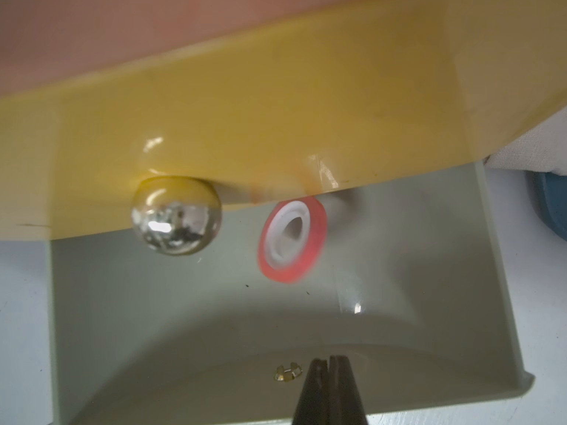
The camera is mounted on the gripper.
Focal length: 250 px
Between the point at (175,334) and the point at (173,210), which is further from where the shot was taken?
The point at (175,334).
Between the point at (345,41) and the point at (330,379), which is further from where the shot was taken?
The point at (330,379).
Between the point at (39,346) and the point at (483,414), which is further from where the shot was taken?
The point at (39,346).
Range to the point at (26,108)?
4.4 centimetres.
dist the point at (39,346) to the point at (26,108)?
30.5 centimetres.
